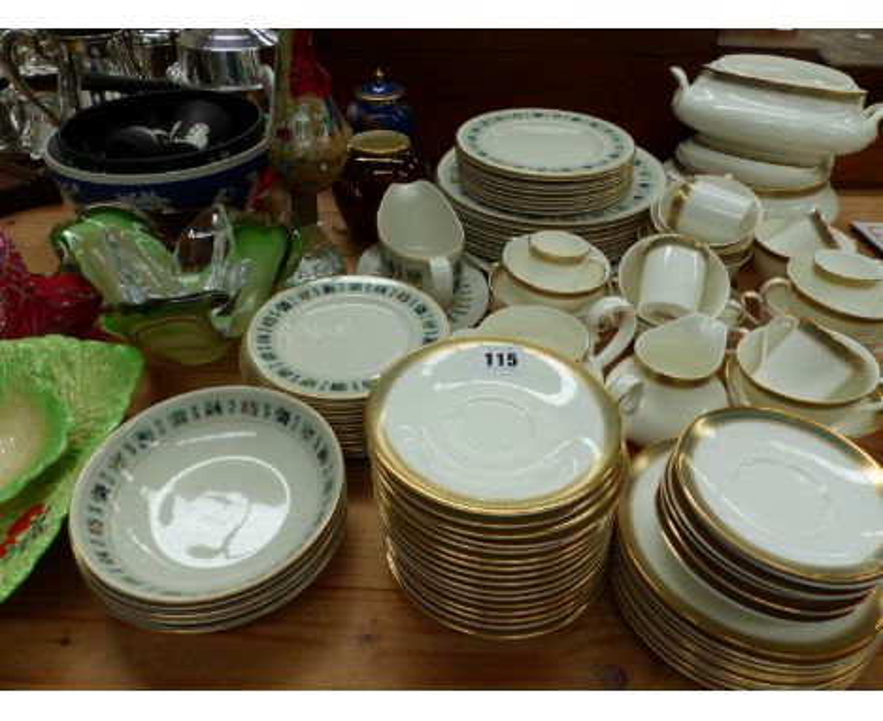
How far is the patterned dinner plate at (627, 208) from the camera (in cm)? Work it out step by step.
Opposite edges: (435, 182), (666, 181)
Physical size ≈ 33.5 cm
Size in pixels = sqrt((666 - 435)^2 + (182 - 181)^2) = 231 px
Focal length ≈ 700 px
Depth = focal length * physical size / size in pixels = 700 * 33.5 / 231 = 101.5 cm
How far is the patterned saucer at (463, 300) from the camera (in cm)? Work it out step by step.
Opposite edges: (369, 248), (484, 317)
Physical size ≈ 18.3 cm
Size in pixels = sqrt((484 - 369)^2 + (317 - 248)^2) = 134 px
Depth = focal length * physical size / size in pixels = 700 * 18.3 / 134 = 95.6 cm
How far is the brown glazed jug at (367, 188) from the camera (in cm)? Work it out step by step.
Opposite edges: (412, 140), (345, 225)
Physical size ≈ 15.9 cm
Size in pixels = sqrt((412 - 345)^2 + (225 - 140)^2) = 108 px
Depth = focal length * physical size / size in pixels = 700 * 15.9 / 108 = 103.1 cm
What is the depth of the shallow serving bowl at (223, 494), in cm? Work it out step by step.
Opposite edges: (72, 496), (341, 494)
Physical size ≈ 25.1 cm
Size in pixels = sqrt((341 - 72)^2 + (496 - 494)^2) = 269 px
Depth = focal length * physical size / size in pixels = 700 * 25.1 / 269 = 65.3 cm
